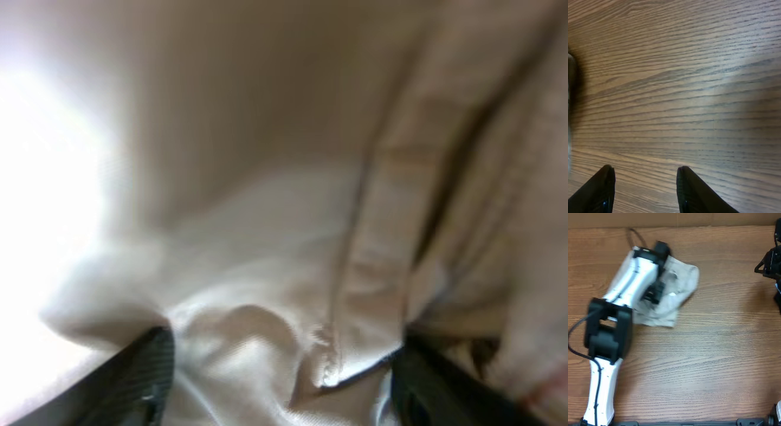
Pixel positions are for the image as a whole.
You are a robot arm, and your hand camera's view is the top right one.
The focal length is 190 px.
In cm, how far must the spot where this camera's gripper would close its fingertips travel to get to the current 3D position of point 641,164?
20.3

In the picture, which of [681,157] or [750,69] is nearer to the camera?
[750,69]

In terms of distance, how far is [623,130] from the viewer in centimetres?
28.6

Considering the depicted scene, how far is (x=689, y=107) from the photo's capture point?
24.2 centimetres

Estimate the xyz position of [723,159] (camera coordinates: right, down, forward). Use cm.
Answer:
(5.8, 6.3, 24.0)

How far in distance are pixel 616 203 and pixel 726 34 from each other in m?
0.311

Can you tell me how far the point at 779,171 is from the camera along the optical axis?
0.727 feet

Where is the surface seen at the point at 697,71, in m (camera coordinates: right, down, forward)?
(0.025, -0.040, 0.230)

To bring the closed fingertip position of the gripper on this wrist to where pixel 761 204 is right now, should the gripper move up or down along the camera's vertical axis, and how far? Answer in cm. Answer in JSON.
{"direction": "down", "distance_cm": 7.7}

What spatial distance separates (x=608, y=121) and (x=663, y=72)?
4.78 inches

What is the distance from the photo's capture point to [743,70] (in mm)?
214

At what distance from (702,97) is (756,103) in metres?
0.056

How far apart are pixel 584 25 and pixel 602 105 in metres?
0.126

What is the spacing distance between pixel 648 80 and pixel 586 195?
20.5 cm

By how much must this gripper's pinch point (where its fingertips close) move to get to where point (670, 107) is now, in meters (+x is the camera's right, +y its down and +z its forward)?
(0.008, -0.033, 0.158)

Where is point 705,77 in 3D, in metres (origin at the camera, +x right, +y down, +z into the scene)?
(0.035, -0.033, 0.228)

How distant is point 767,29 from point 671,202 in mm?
246

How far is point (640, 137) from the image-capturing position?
0.276 m

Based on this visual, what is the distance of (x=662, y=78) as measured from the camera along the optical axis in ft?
0.810

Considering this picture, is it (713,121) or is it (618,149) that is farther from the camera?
(618,149)

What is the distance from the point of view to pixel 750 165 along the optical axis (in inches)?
9.08

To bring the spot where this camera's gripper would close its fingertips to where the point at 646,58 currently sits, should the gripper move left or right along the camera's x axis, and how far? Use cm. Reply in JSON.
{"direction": "left", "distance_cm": 2.1}

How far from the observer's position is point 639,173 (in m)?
0.291

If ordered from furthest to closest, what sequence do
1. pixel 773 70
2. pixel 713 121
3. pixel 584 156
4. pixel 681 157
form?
pixel 584 156
pixel 681 157
pixel 713 121
pixel 773 70

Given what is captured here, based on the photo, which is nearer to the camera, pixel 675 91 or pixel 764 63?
pixel 764 63

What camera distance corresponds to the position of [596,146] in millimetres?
313

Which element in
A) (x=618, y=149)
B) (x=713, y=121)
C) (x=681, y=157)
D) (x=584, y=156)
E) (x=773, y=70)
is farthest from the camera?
(x=584, y=156)
